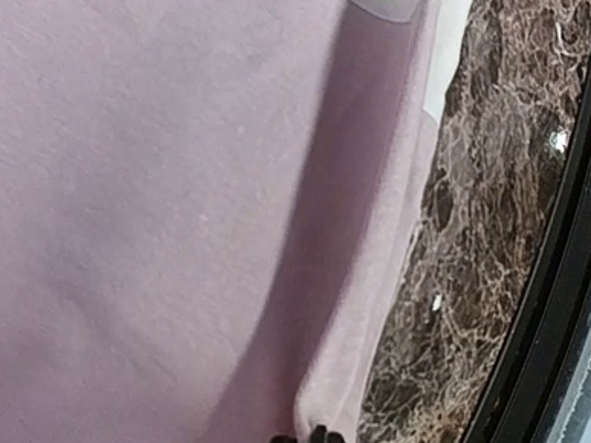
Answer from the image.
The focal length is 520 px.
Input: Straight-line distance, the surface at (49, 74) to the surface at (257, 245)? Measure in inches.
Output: It comes to 2.7 in.
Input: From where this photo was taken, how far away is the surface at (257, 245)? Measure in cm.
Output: Close to 13.7 cm.
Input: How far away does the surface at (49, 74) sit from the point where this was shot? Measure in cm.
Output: Approximately 11.7 cm.
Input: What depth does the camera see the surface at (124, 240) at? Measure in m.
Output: Around 0.127 m.
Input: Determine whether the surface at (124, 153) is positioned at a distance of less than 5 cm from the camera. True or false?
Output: False.
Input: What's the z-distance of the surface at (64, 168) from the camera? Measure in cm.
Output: Roughly 12.0 cm from the viewpoint.
